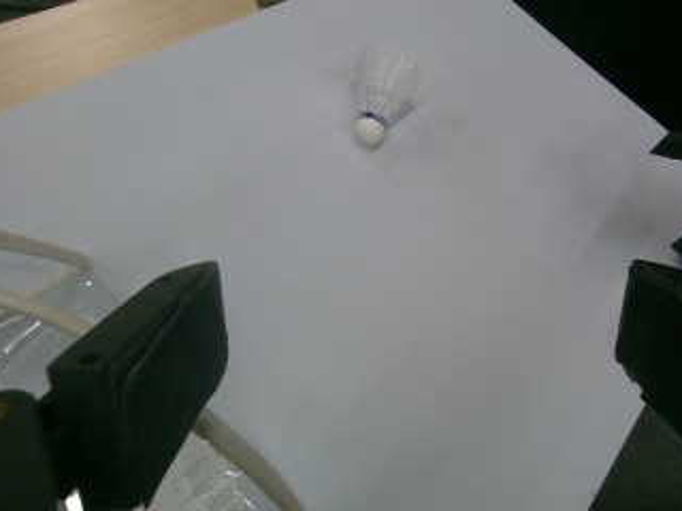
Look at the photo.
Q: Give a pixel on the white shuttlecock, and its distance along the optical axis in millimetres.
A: (382, 90), 398 millimetres
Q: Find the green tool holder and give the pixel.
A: not in frame
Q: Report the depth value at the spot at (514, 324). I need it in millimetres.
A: 366
